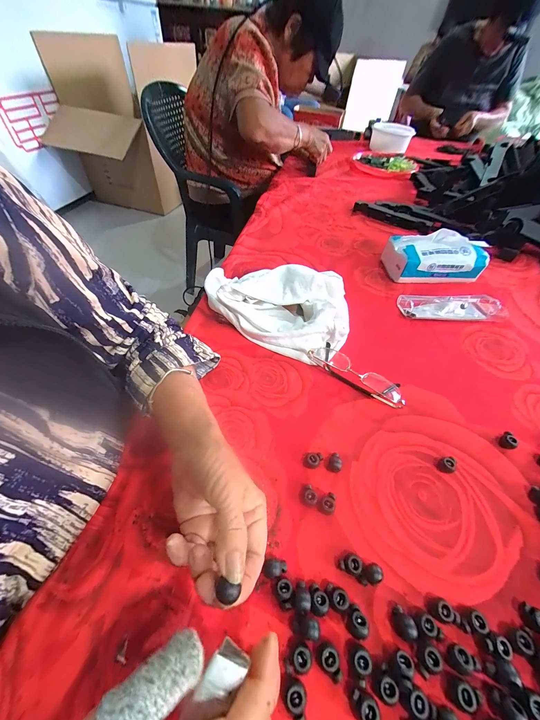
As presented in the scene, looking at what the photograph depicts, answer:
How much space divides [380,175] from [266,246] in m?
0.574

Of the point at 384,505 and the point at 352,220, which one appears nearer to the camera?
the point at 384,505

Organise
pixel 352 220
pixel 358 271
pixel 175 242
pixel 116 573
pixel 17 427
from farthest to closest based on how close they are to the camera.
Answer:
pixel 175 242, pixel 352 220, pixel 358 271, pixel 116 573, pixel 17 427

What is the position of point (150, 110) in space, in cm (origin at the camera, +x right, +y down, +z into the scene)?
(-33.5, -69.9, 74.4)

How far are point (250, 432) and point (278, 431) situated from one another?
31 mm

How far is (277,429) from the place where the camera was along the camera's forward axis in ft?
1.004

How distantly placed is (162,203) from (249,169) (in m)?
1.006

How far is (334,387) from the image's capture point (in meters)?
0.348

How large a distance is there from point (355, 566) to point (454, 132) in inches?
62.33

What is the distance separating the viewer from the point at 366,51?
55.36 inches

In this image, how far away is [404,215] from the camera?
63.8 centimetres

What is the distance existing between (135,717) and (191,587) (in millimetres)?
96

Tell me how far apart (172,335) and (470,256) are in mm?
510

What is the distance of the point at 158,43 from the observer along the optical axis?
174.8cm

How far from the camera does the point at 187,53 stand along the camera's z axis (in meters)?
1.602

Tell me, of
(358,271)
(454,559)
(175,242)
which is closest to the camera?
(454,559)

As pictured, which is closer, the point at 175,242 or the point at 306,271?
the point at 306,271

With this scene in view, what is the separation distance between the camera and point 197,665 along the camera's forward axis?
0.427 ft

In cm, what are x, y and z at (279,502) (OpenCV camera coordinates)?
(0.9, 13.9, 26.0)

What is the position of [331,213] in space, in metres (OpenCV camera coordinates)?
(0.156, -0.374, 0.678)

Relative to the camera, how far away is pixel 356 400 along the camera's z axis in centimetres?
33.5

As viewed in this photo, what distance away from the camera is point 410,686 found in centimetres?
17.3

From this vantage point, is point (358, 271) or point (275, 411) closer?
point (275, 411)
